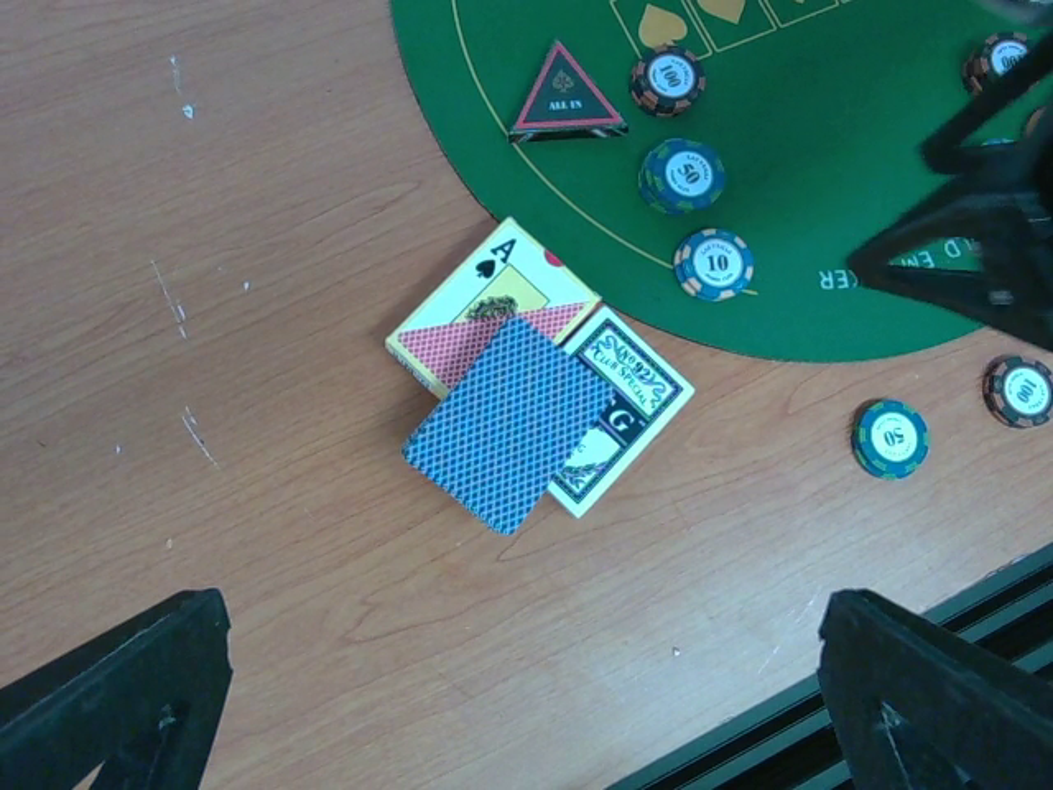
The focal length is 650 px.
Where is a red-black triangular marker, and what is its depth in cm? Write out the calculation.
Location: (568, 94)
Opposite edges: (531, 89), (619, 133)
Size in pixels = sqrt((619 - 531)^2 + (133 - 89)^2) = 98 px
Physical size ≈ 5.5 cm
Depth = focal length * physical size / size in pixels = 650 * 5.5 / 98 = 36.5 cm
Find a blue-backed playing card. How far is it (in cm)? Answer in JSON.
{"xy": [507, 420], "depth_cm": 29.9}
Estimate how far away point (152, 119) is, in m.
0.350
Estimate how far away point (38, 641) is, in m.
0.303
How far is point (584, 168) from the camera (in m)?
0.361
